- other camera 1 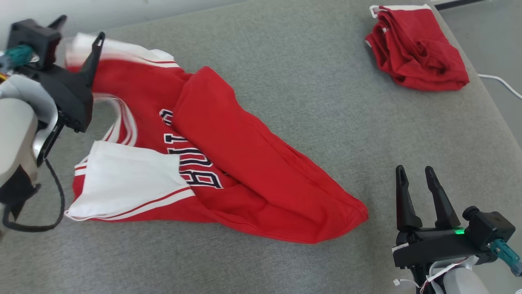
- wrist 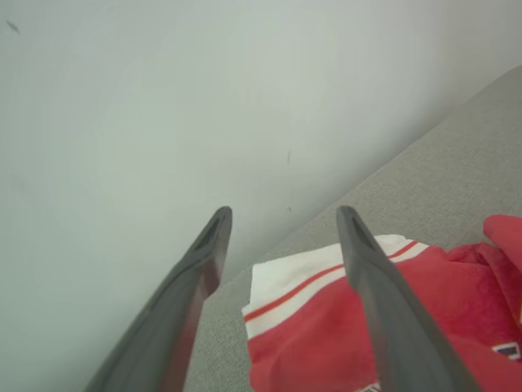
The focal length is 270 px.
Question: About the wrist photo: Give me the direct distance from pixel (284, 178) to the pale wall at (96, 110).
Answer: 25.3 cm

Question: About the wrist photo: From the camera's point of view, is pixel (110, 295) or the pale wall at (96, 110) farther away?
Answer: Pixel (110, 295)

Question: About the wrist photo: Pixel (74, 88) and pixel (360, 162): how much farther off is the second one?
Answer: 22.5 cm

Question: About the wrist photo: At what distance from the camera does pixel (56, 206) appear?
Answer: 29.0 cm

